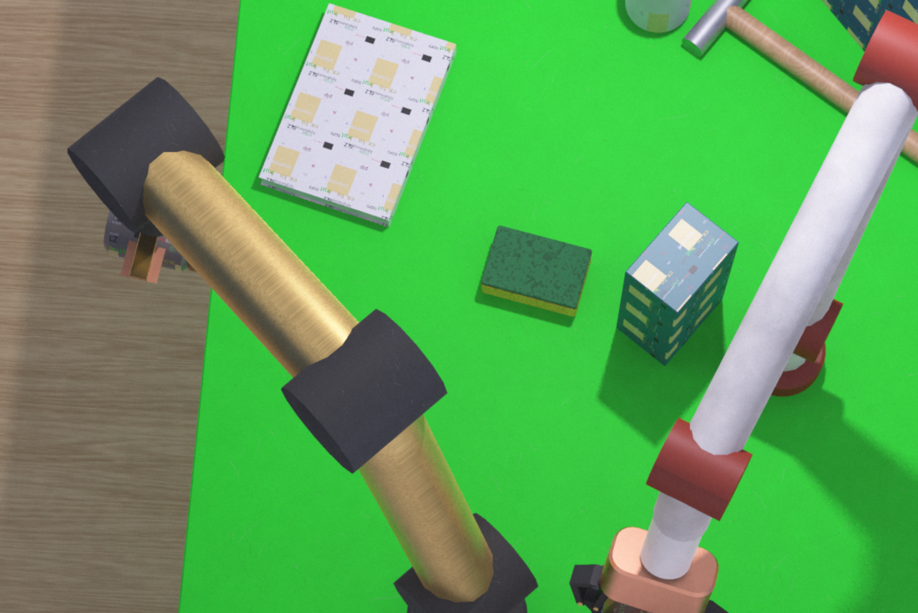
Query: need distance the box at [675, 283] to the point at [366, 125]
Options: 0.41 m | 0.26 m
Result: 0.41 m
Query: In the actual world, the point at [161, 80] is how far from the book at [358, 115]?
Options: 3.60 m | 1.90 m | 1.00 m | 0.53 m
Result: 0.53 m
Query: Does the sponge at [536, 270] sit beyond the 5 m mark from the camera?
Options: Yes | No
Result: No
